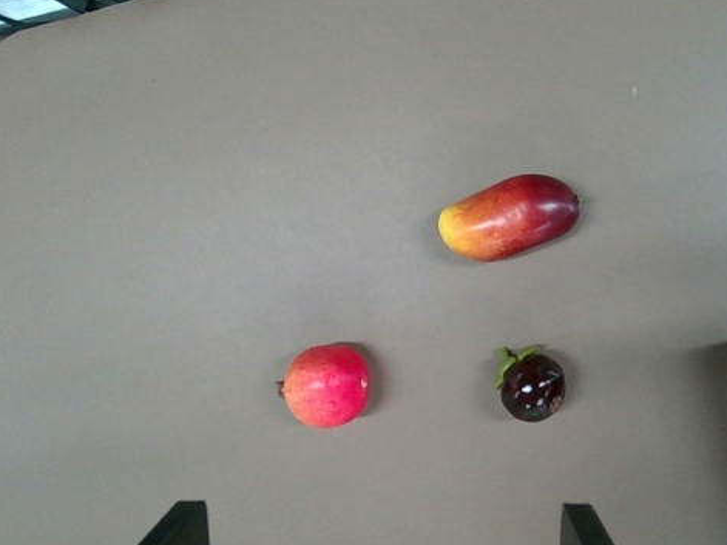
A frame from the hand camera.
**Question:** To blur out the elongated red-yellow fruit at (520, 212) for privacy, which half of the image can stay sharp, right or left?
(1) right (2) left
**Answer:** 2

**Question:** If the elongated red-yellow fruit at (520, 212) drifted to the left in the image and the smoother pinkish-red round fruit at (326, 385) didn't move, would the two get closer horizontally?
(1) yes (2) no
**Answer:** 1

